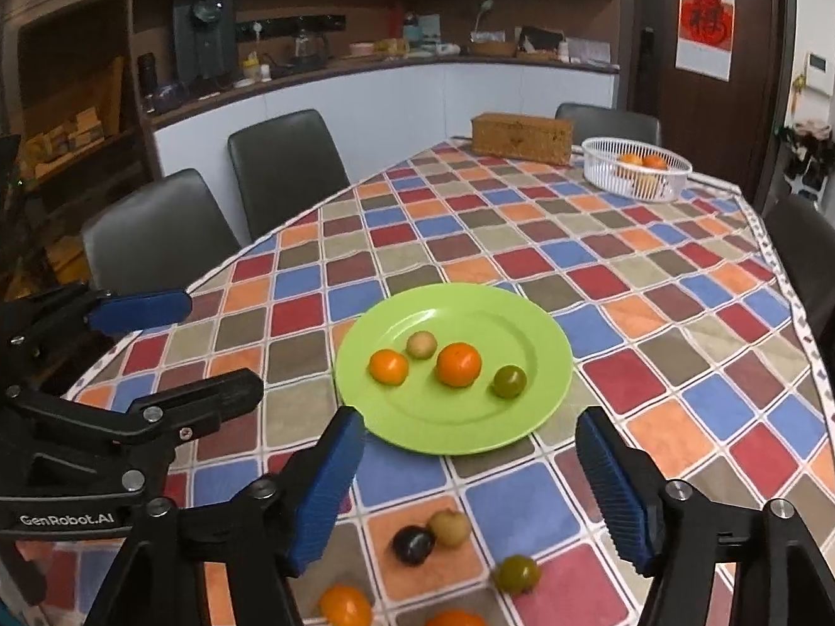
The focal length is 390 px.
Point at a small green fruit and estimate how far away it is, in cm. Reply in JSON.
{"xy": [509, 381], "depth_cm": 32.2}
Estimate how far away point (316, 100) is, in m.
1.16
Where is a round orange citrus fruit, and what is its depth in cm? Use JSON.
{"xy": [457, 364], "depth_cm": 33.0}
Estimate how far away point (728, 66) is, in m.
1.53
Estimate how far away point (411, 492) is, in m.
0.27
